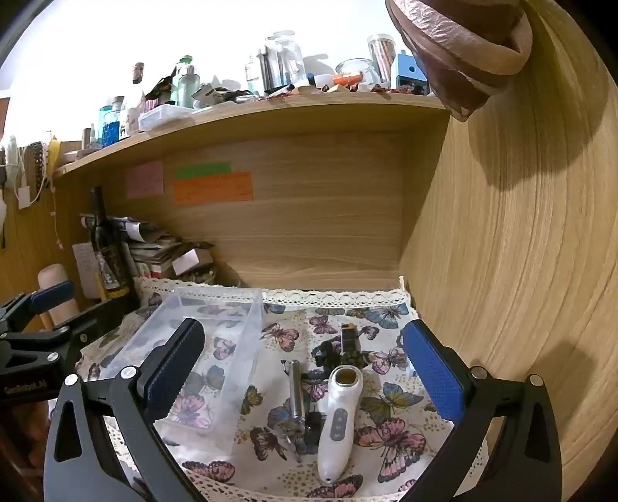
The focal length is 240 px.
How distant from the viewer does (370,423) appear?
0.21m

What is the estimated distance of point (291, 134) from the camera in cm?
42.8

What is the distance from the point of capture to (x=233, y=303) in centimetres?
44.8

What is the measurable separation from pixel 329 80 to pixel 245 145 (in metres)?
0.25

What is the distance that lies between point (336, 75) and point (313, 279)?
41.6 centimetres

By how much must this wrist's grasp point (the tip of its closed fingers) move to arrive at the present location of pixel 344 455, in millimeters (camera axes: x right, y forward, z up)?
(39, 39, -157)

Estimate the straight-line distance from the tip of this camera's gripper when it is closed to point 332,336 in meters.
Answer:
0.27

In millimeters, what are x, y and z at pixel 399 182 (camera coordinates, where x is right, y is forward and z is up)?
(196, 445, 152)

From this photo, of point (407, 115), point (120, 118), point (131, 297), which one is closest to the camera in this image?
point (407, 115)

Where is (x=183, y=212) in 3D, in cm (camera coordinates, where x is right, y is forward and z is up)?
(-29.0, 52.3, 10.7)

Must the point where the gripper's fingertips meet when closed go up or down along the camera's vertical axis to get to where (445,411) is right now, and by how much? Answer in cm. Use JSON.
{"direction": "down", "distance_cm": 1.8}

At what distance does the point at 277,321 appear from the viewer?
16.59 inches

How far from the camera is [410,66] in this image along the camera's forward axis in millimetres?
235

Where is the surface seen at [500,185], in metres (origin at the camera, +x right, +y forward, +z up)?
(0.171, 0.147, 0.061)

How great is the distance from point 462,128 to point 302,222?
36.4cm

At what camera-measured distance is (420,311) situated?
35.2 cm

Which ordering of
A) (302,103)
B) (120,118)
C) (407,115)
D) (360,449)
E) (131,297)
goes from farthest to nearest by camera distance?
1. (131,297)
2. (120,118)
3. (407,115)
4. (302,103)
5. (360,449)

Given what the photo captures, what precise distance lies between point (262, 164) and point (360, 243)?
0.27m

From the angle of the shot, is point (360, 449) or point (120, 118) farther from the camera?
point (120, 118)

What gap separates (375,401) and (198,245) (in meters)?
0.46

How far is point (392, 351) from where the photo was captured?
0.33 meters

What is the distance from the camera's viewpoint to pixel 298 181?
474 mm

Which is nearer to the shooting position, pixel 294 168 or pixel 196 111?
pixel 196 111

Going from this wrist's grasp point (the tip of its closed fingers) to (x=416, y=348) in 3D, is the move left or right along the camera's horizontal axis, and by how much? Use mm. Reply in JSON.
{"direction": "right", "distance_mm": 48}

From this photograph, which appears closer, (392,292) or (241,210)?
(392,292)

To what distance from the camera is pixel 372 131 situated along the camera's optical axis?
1.332ft

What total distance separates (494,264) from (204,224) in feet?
1.81
